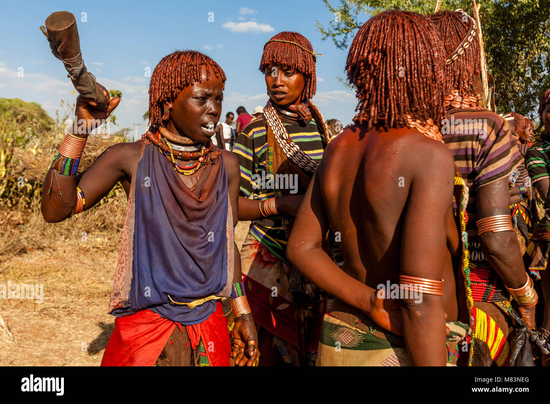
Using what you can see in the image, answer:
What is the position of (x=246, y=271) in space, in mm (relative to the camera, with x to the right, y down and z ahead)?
(-235, 573, 3752)

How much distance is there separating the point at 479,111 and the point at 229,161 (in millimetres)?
1458

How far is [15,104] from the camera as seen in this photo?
33594 millimetres

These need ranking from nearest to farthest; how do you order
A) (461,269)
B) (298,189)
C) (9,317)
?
(461,269), (298,189), (9,317)

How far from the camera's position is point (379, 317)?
6.07 feet

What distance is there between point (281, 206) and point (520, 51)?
9238 mm

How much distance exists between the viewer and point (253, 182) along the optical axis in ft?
12.4

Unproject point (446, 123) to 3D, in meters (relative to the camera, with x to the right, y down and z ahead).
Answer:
(0.90, -0.41, 2.38)

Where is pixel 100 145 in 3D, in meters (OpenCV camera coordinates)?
(-3.29, -1.07, 8.59)

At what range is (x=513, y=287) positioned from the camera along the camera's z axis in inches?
97.3

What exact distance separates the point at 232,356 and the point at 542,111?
3.21 metres

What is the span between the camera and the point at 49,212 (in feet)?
7.64

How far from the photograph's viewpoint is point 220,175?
2744 mm

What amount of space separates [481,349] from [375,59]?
1.65 metres

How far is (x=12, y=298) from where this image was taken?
20.5ft

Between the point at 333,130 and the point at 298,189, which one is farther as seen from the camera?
the point at 333,130

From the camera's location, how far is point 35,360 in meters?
4.75

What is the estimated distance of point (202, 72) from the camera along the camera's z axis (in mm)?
2625

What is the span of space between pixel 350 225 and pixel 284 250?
1.76 meters

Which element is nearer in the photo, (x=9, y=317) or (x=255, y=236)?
(x=255, y=236)

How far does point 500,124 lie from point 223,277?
5.60ft

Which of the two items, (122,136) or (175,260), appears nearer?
(175,260)

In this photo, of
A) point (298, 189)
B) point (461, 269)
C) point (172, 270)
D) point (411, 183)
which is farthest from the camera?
point (298, 189)
